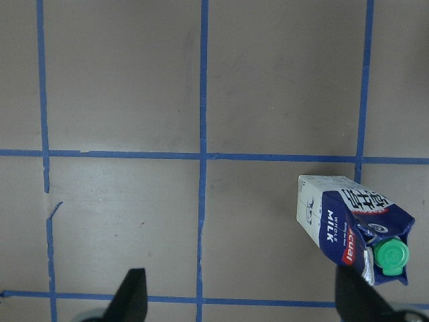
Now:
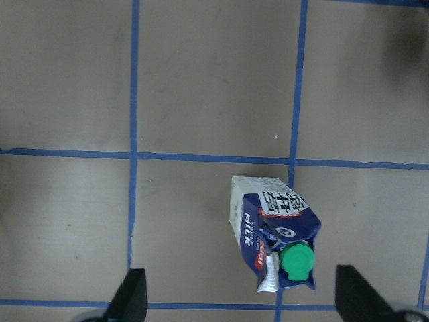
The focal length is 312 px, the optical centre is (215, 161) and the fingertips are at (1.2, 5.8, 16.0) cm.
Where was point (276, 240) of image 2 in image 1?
[373, 236]
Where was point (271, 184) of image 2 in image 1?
[344, 182]
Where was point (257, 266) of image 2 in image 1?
[346, 262]
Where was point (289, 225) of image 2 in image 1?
[377, 221]
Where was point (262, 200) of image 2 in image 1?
[344, 197]
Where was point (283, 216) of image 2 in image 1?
[369, 212]
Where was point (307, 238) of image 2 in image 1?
[401, 234]
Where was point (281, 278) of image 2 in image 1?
[376, 273]
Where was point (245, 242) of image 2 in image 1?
[328, 239]
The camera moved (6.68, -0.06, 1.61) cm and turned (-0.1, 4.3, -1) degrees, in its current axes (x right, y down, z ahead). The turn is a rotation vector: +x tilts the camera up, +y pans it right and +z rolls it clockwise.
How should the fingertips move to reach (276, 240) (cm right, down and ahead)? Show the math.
Same point in image 1: (373, 236)
Lens distortion: small
Corrected for the turn = (373, 236) rotated by (0.1, -4.3, 1) degrees = (343, 235)
Disparity in x = 343 − 276 = 67 px
Pixels from centre = 343 − 215 = 128 px
Depth = (focal length × move right − pixels from centre × move ahead) ÷ disparity = (312 × 6.68 − 128 × 1.61) ÷ 67 = (2084.16 − 206.08) ÷ 67 = 1878.08 ÷ 67 = 28.0 cm
Right of the camera = (x − centre x) × depth ÷ focal length = (276 − 215) × 28.0 ÷ 312 = 5.5 cm
Down from the camera = (y − centre y) × depth ÷ focal length = (240 − 161) × 28.0 ÷ 312 = 7.1 cm
From the fingertips = (right, down, depth) − fingertips = (5.5, 7.1, 28.0) − (1.2, 5.8, 16.0) = (4.3, 1.3, 12.0) cm
Between the fingers? no
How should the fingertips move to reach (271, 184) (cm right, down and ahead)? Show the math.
Same point in image 1: (344, 182)
Lens distortion: small
Corrected for the turn = (344, 182) rotated by (0.1, -4.3, 1) degrees = (317, 183)
Disparity in x = 317 − 271 = 46 px
Pixels from centre = 317 − 215 = 102 px
Depth = (focal length × move right − pixels from centre × move ahead) ÷ disparity = (312 × 6.68 − 102 × 1.61) ÷ 46 = (2084.16 − 164.22) ÷ 46 = 1919.94 ÷ 46 = 41.7 cm
Right of the camera = (x − centre x) × depth ÷ focal length = (271 − 215) × 41.7 ÷ 312 = 7.5 cm
Down from the camera = (y − centre y) × depth ÷ focal length = (184 − 161) × 41.7 ÷ 312 = 3.1 cm
From the fingertips = (right, down, depth) − fingertips = (7.5, 3.1, 41.7) − (1.2, 5.8, 16.0) = (6.3, -2.7, 25.7) cm
Between the fingers? no
